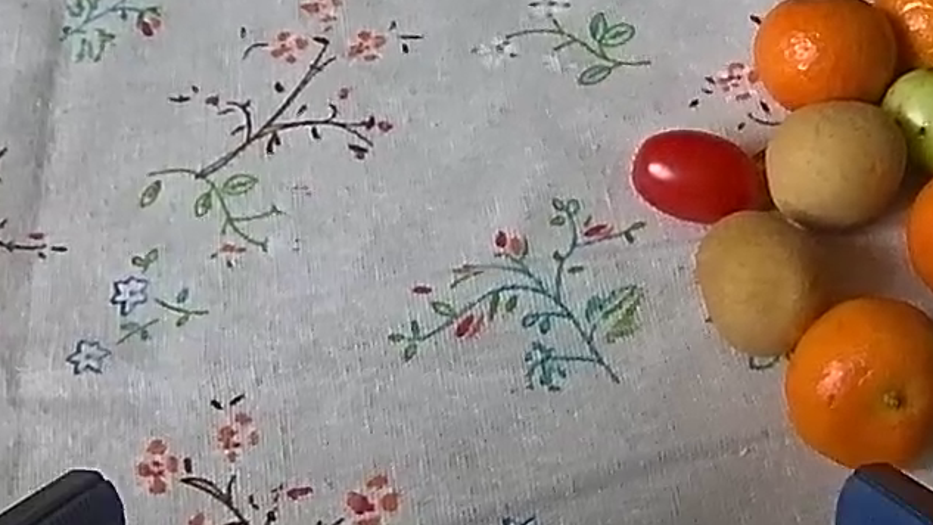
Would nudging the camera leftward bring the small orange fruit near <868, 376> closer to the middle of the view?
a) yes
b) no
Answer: b)
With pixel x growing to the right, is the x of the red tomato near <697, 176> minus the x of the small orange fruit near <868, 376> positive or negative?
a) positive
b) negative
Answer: b)
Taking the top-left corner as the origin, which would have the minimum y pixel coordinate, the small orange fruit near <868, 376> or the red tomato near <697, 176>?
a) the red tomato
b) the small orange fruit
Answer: a)
